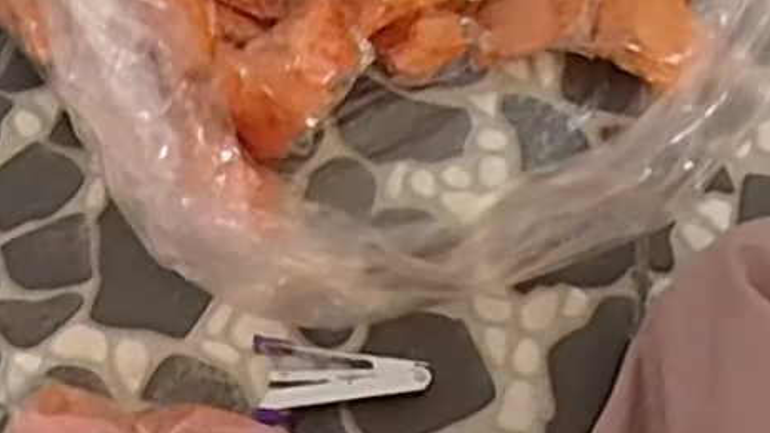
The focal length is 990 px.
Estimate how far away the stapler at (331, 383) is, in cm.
52.3
